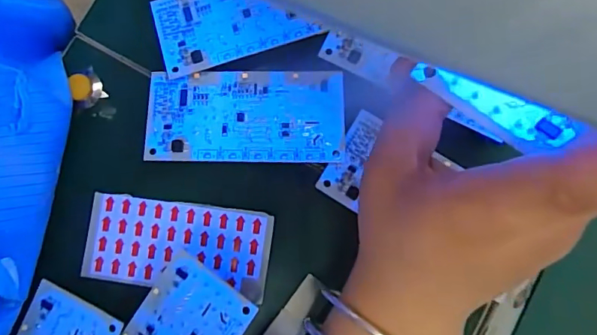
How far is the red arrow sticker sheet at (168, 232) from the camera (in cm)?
28.3
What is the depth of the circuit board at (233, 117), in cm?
27.6
